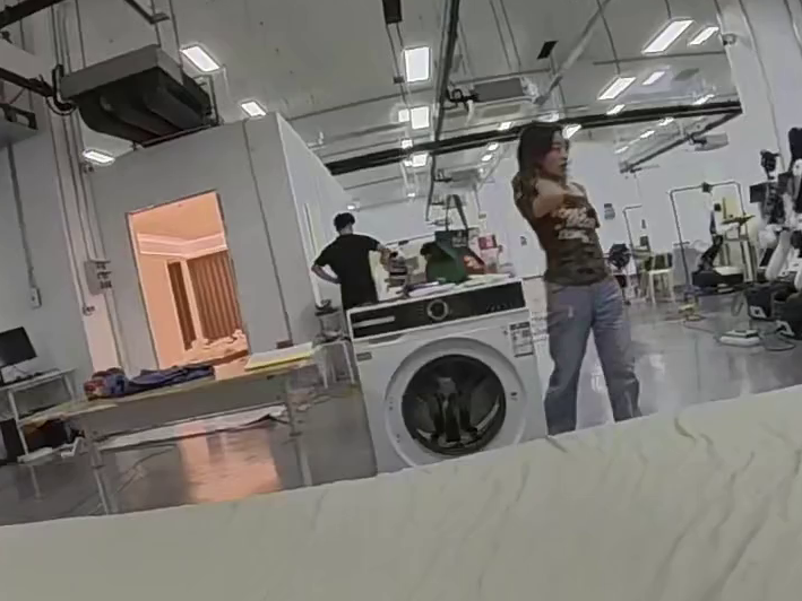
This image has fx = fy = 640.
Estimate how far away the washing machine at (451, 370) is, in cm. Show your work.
True size ≈ 62.0 cm
Edge pixels: (362, 389), (543, 351)
Size in pixels = √((543 - 362)² + (389 - 351)²) = 185 px
Depth = focal length × true size / size in pixels = 640 × 62.0 / 185 = 214.5 cm
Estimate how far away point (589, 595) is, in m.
0.586
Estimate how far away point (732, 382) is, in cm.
345.6
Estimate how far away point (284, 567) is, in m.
0.838
